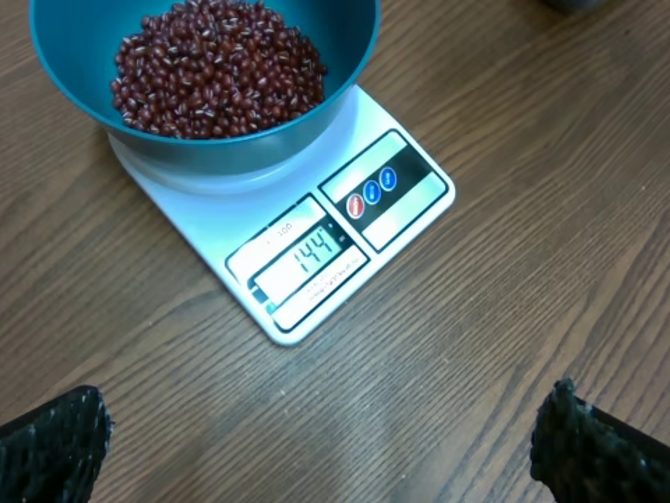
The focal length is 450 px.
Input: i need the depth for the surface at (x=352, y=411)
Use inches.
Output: About 10.1in
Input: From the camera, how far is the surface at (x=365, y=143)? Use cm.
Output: About 29.1cm
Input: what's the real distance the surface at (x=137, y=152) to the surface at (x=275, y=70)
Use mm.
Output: About 95mm
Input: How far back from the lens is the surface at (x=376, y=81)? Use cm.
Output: About 33.6cm
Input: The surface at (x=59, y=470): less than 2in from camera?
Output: No
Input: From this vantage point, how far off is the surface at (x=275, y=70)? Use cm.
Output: About 26.5cm
